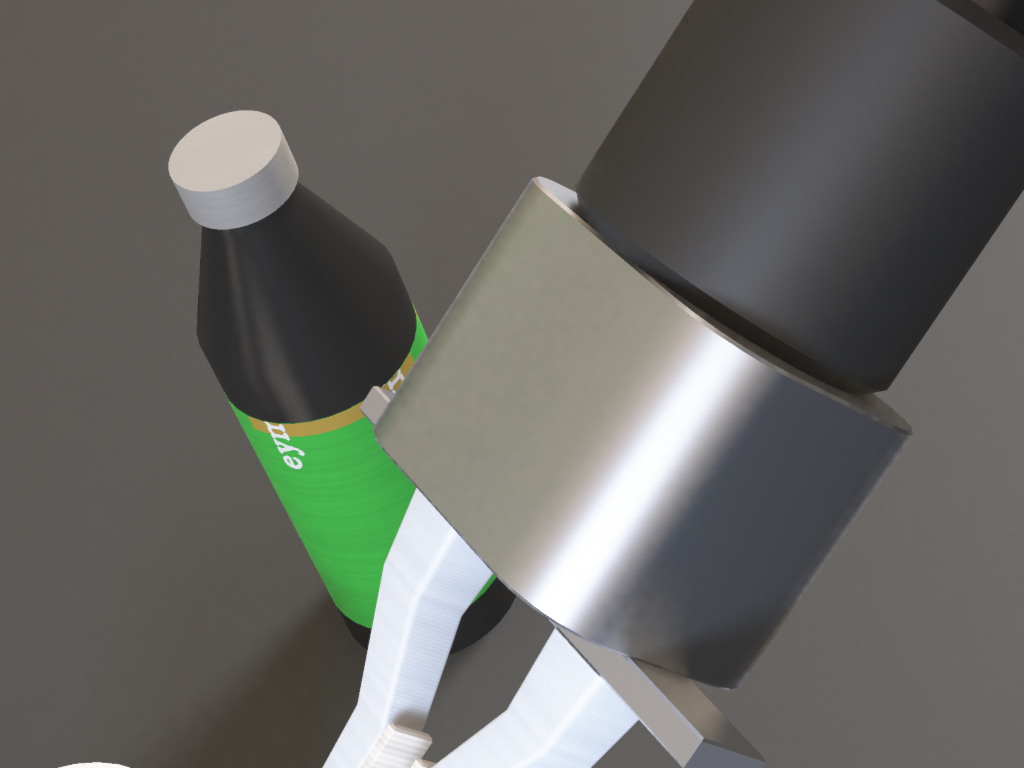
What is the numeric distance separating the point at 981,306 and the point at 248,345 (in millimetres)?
245

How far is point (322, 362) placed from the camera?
62.0cm

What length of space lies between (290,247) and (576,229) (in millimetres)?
218

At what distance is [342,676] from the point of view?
711mm

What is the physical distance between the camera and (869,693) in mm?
655

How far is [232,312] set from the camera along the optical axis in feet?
2.028

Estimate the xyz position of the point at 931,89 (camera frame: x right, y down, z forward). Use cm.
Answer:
(6.5, -4.6, 37.5)

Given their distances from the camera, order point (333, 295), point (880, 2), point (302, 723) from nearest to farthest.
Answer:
point (880, 2) < point (333, 295) < point (302, 723)

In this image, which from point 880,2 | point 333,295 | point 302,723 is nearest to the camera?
point 880,2

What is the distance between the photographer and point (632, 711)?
38.9 cm

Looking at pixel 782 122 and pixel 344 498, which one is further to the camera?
pixel 344 498

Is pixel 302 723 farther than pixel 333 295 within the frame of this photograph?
Yes

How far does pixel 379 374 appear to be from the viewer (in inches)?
24.88

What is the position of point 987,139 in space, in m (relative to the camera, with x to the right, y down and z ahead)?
(0.075, -0.039, 0.382)

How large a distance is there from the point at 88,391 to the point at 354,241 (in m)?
0.233

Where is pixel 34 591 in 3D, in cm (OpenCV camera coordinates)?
(-15.3, 6.6, 77.0)

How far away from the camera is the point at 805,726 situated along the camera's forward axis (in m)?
0.654

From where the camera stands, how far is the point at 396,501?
659 mm

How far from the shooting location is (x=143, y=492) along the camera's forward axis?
788 mm

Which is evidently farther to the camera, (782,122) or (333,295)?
(333,295)

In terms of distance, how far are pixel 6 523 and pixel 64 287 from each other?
11.2cm

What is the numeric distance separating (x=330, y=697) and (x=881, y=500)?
171 mm

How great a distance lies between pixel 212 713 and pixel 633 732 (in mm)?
131
